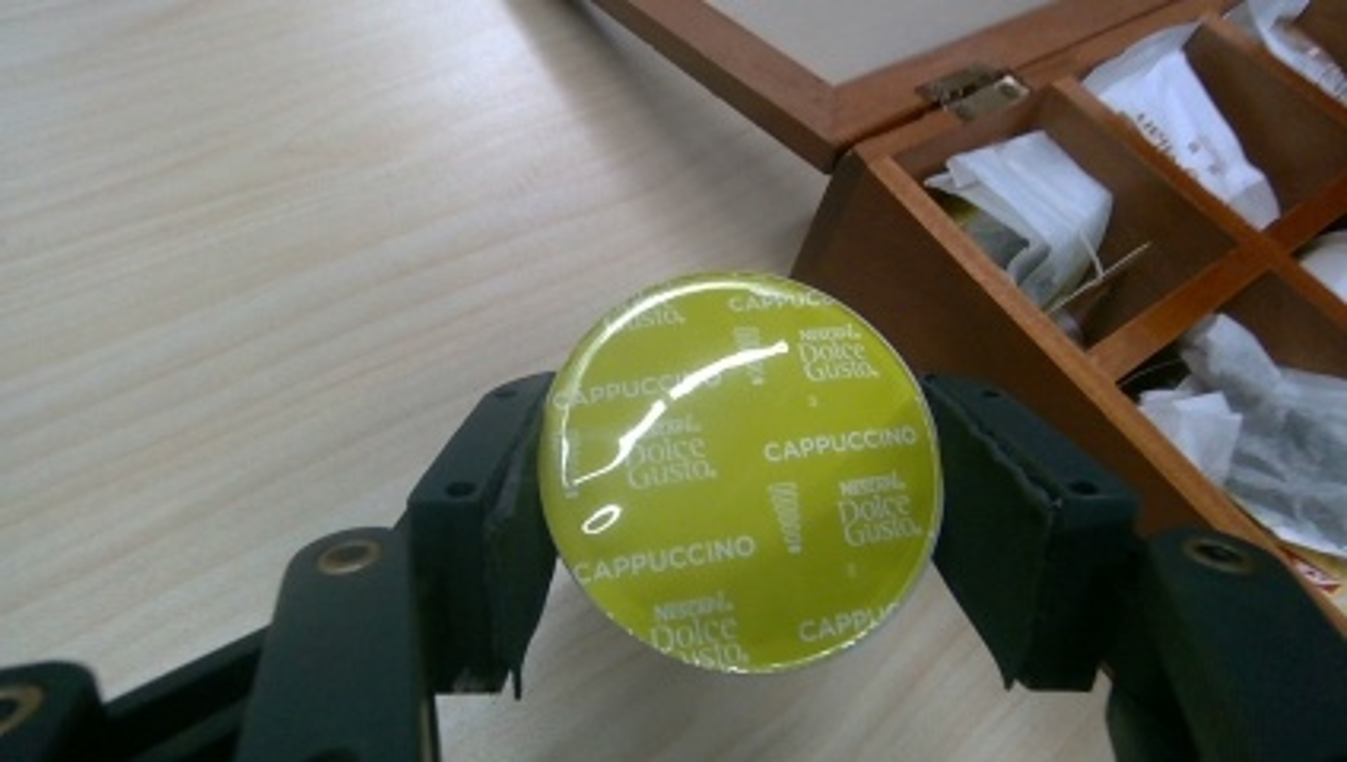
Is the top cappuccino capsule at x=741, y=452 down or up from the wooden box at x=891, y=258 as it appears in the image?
Down.
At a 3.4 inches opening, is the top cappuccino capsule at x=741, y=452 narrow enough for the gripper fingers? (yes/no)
Yes.
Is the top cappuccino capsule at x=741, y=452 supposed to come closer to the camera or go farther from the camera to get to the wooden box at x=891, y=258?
Farther.
